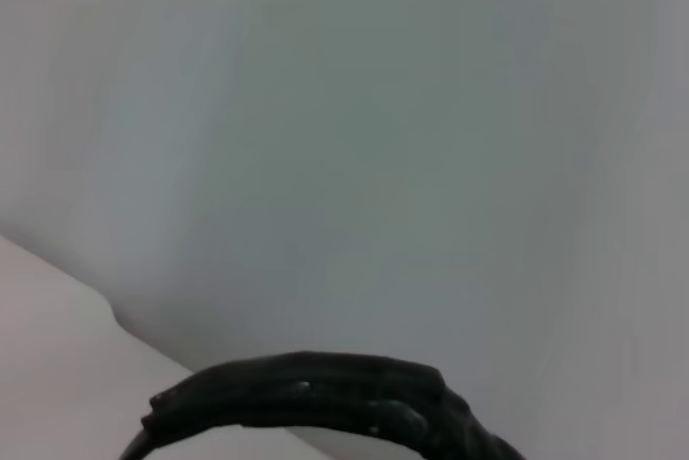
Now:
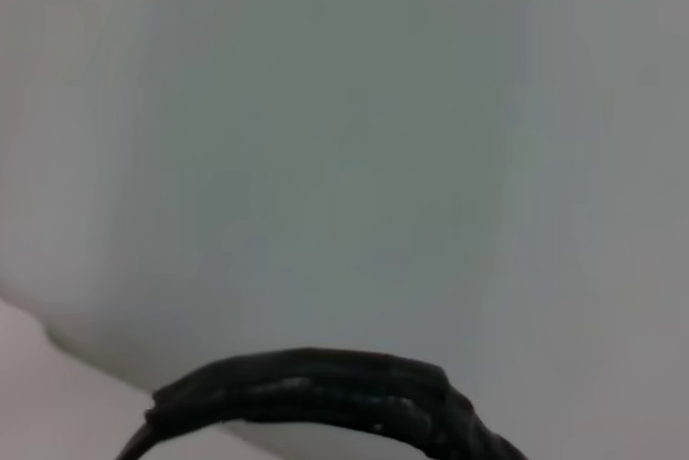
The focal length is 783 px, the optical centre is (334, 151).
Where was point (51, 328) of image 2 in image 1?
[118, 308]
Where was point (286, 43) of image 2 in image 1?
[378, 44]
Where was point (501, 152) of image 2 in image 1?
[598, 173]
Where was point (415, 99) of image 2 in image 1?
[510, 111]
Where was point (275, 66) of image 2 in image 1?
[366, 67]
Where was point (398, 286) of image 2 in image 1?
[476, 300]
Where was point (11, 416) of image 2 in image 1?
[80, 393]
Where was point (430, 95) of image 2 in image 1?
[526, 108]
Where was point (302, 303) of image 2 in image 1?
[374, 308]
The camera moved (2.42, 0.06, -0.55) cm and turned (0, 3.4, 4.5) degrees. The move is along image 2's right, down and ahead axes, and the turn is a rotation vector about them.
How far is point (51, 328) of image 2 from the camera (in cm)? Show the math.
Same point in image 1: (118, 308)
Lens distortion: small
With the camera's turn undone = (118, 308) rotated by (0, -3.4, -4.5) degrees = (80, 329)
Shift in x = 80 − 51 = 29 px
Pixels from centre = 80 − 334 = -254 px
Depth = (focal length × move right − pixels from centre × move ahead) ÷ shift = (783 × 2.42 − (-254) × (-0.55)) ÷ 29 = (1894.86 − 139.7) ÷ 29 = 1755.16 ÷ 29 = 60.5 cm
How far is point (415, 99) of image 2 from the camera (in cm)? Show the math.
Same point in image 1: (510, 111)
Lens distortion: small
With the camera's turn undone = (510, 111) rotated by (0, -3.4, -4.5) degrees = (458, 100)
Shift in x = 458 − 415 = 43 px
Pixels from centre = 458 − 334 = 124 px
Depth = (focal length × move right − pixels from centre × move ahead) ÷ shift = (783 × 2.42 − 124 × (-0.55)) ÷ 43 = (1894.86 − (-68.2)) ÷ 43 = 1963.06 ÷ 43 = 45.7 cm
